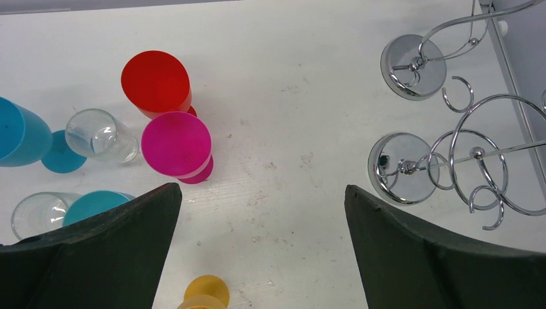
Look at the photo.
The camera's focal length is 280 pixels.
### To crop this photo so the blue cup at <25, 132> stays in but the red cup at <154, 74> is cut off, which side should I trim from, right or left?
Right

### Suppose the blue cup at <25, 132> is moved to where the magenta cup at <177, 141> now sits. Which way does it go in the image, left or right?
Right

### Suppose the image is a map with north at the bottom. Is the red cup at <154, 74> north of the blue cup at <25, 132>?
No

